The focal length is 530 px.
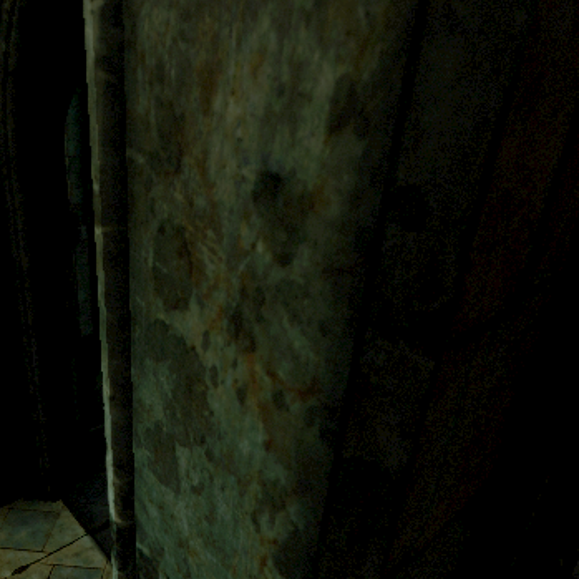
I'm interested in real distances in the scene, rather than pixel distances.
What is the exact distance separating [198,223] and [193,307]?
127 mm

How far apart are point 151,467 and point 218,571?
0.22m

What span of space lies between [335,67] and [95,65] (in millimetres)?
390

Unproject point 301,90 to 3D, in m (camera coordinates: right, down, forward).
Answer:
(0.01, -0.20, 0.55)

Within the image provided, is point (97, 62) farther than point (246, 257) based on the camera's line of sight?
Yes

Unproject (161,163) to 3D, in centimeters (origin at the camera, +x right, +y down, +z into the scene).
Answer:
(-18, -17, 73)

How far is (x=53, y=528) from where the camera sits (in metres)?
4.84

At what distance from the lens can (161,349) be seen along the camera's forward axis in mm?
837

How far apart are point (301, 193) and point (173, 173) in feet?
0.74

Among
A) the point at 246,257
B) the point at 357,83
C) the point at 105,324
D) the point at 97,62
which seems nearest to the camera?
the point at 357,83

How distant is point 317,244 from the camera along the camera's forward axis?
576 mm

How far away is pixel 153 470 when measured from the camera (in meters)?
0.95

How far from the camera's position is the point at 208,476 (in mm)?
828

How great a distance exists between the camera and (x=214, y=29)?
0.61 meters

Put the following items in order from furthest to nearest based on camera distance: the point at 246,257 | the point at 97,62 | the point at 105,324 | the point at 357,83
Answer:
the point at 105,324
the point at 97,62
the point at 246,257
the point at 357,83

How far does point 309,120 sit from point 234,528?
61 cm

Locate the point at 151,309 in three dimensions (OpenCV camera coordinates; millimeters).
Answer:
(-226, 33, 830)

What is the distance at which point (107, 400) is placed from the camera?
3.10ft

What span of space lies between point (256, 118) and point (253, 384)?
331mm

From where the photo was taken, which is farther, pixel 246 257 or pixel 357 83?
pixel 246 257

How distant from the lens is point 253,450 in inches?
28.8

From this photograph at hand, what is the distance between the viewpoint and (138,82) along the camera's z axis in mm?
721
